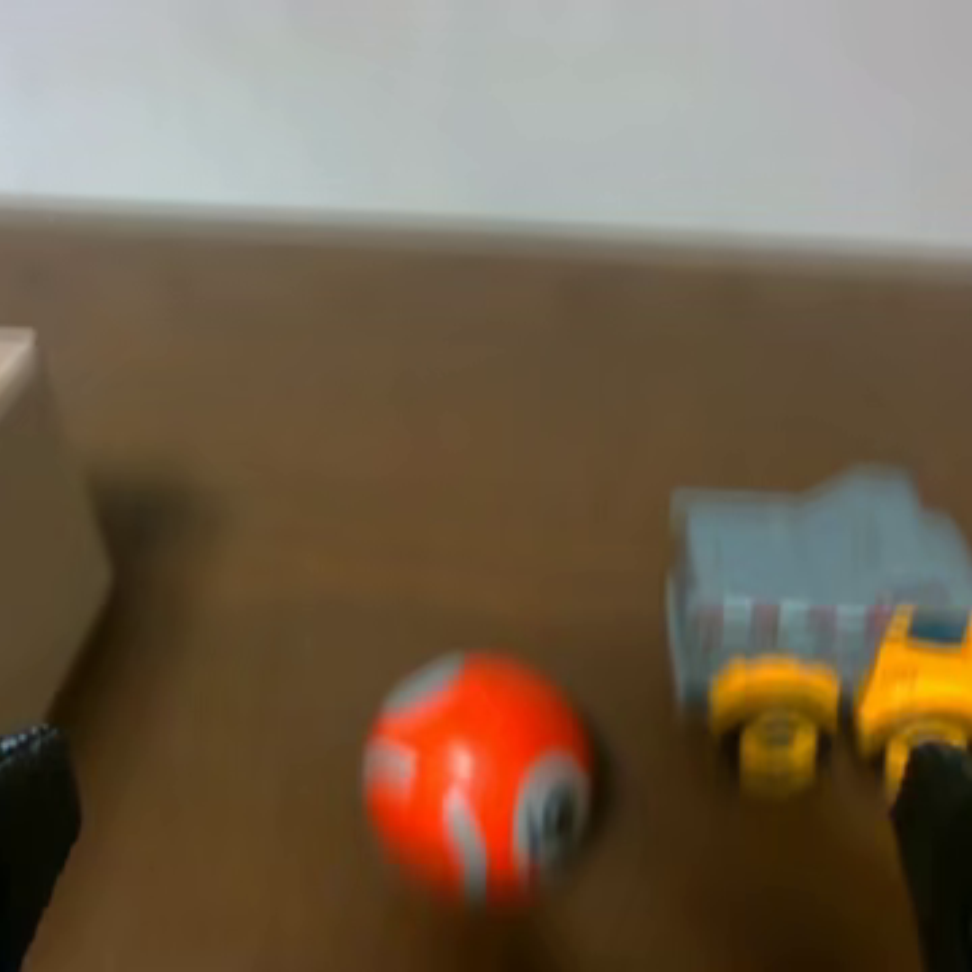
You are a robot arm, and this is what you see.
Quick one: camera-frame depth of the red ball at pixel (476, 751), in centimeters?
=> Roughly 20.5 centimeters.
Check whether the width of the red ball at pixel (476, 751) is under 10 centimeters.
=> Yes
